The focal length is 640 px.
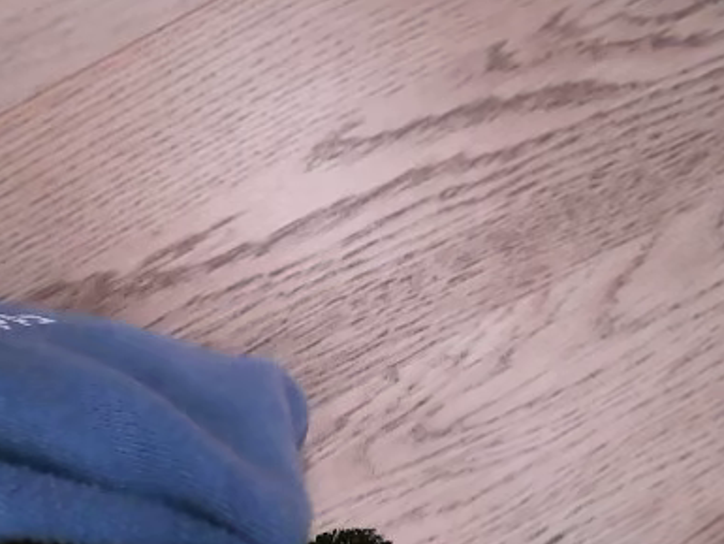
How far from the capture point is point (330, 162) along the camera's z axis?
0.174 meters

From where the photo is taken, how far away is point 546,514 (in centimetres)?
16.5

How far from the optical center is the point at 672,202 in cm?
18.1

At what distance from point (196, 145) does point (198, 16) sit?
0.036 m

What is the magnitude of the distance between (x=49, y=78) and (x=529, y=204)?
5.19 inches

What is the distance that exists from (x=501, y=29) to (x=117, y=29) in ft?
0.335

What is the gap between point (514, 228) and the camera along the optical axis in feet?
0.577

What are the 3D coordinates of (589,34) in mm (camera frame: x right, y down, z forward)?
(57, -60, 187)

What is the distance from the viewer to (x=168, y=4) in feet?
0.580

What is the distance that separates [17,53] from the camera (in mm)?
169

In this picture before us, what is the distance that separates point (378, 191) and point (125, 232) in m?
0.068

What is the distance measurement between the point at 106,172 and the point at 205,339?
5.3 cm

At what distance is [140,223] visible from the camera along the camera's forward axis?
165 mm

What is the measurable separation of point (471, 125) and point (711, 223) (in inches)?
2.51

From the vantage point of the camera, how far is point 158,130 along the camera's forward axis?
170 millimetres

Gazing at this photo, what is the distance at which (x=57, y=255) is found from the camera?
6.32 inches

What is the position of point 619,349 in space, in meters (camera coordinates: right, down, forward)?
(0.063, 0.020, 0.174)

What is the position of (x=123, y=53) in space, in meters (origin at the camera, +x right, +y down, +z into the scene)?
(-0.065, -0.060, 0.173)
